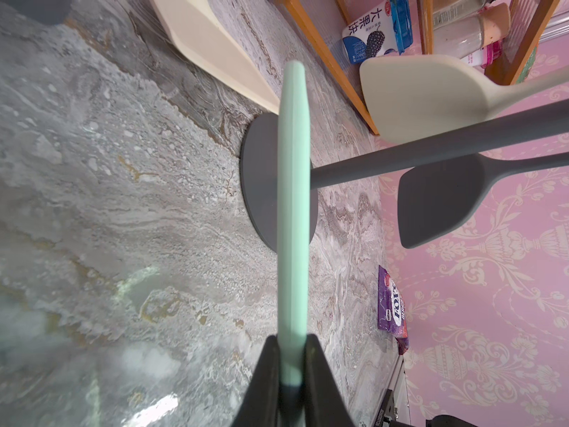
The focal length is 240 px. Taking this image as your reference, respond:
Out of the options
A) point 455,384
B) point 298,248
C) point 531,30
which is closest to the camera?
point 298,248

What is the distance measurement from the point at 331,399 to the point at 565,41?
918 millimetres

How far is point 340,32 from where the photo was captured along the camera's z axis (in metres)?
0.476

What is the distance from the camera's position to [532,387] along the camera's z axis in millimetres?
538

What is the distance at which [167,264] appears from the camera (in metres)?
0.139

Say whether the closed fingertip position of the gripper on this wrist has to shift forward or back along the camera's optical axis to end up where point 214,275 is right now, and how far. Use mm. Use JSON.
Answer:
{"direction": "forward", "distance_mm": 69}

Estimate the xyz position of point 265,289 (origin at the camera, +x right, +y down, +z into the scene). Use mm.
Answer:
(-16, 61, 208)

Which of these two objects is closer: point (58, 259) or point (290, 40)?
point (58, 259)

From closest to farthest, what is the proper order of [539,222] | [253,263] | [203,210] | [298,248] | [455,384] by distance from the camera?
[298,248]
[203,210]
[253,263]
[539,222]
[455,384]

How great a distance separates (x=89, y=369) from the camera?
106mm

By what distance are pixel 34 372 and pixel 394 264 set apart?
0.761 m

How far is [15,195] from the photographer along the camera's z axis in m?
0.093

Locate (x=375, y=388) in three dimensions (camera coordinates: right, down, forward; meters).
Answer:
(0.165, 0.297, 0.433)

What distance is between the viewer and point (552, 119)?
14.0cm

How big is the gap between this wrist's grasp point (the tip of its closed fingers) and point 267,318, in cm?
11.8

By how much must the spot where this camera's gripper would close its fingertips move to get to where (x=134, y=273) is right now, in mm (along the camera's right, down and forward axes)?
(-79, -21, 28)

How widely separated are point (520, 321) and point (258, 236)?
0.719 metres

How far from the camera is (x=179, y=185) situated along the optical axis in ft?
0.492

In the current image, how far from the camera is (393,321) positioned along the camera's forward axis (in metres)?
0.501

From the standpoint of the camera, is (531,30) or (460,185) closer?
(460,185)

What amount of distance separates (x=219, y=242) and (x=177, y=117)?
0.082m

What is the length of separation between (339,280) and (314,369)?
0.292 metres

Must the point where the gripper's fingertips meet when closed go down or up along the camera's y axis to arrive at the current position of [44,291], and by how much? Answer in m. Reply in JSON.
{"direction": "up", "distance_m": 0.021}

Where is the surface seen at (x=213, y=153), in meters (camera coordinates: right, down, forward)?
(-0.051, -0.041, 0.177)

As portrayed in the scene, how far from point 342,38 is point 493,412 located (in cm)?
87.5

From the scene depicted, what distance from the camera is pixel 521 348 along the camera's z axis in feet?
1.808
